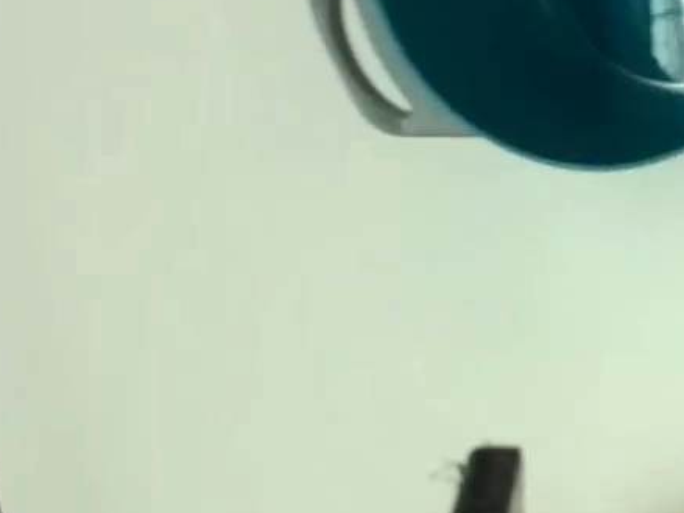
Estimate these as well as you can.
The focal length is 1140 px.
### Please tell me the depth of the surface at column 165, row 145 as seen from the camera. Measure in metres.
About 0.447 m

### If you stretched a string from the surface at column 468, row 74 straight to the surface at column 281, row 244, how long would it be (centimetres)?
About 14.9 cm

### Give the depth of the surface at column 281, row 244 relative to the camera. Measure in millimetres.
About 425 mm

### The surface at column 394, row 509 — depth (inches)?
About 16.4 in

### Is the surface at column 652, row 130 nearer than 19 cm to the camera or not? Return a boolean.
False

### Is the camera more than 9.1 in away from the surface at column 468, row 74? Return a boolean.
True

